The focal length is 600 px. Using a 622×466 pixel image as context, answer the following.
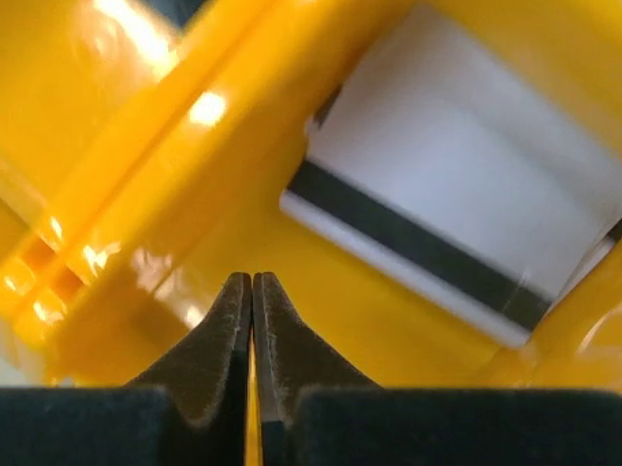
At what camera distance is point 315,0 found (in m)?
0.117

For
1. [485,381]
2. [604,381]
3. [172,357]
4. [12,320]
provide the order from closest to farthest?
1. [172,357]
2. [12,320]
3. [604,381]
4. [485,381]

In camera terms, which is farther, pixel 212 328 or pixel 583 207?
pixel 583 207

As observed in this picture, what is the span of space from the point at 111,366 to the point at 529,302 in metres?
0.126

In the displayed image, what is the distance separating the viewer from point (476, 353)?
0.198 meters

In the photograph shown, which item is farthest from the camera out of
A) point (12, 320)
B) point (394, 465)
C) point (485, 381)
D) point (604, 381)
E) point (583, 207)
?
point (485, 381)

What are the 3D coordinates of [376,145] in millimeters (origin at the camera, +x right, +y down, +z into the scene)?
(19, -26, 181)

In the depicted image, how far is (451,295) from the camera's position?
0.183 meters

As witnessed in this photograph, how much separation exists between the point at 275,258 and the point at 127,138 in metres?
0.086

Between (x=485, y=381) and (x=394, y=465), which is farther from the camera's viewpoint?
(x=485, y=381)

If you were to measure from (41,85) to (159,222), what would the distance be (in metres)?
0.105

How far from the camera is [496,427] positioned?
34 millimetres

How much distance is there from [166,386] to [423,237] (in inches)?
4.66

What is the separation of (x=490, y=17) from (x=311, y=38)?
5.6 cm

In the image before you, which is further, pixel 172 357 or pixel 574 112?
pixel 574 112

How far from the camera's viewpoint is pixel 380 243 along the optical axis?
184 millimetres

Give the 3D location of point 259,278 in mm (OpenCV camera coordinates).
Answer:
(-12, 10, 139)

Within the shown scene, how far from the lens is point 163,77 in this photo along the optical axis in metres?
0.123

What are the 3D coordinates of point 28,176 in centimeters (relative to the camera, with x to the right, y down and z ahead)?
(-10.2, -2.0, 20.4)

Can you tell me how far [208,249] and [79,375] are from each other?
0.060 metres

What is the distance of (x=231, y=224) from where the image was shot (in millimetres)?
200

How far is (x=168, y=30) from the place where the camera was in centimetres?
19.5

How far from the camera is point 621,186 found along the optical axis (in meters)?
0.175
